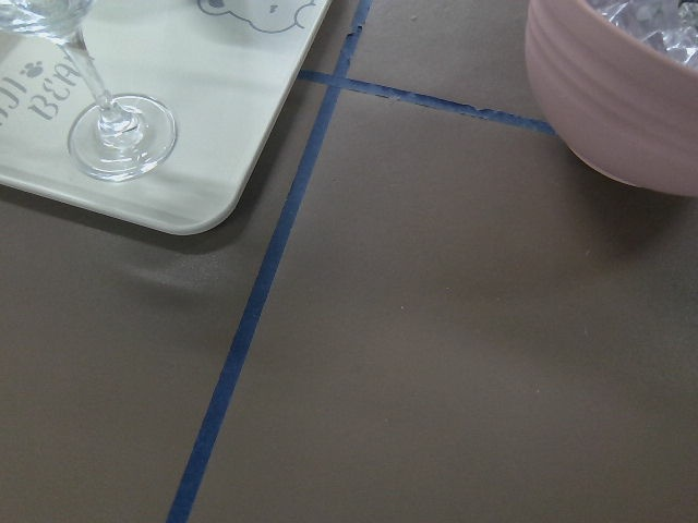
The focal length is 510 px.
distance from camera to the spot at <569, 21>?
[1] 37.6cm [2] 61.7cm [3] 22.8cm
3
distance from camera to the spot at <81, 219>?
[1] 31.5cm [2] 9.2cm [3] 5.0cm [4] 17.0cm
1
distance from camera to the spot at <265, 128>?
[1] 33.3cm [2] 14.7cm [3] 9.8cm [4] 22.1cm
1
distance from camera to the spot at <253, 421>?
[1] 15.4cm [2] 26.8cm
2
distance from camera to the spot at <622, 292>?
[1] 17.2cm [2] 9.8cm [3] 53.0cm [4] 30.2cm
4
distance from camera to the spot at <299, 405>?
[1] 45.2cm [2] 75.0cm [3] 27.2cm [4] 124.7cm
3
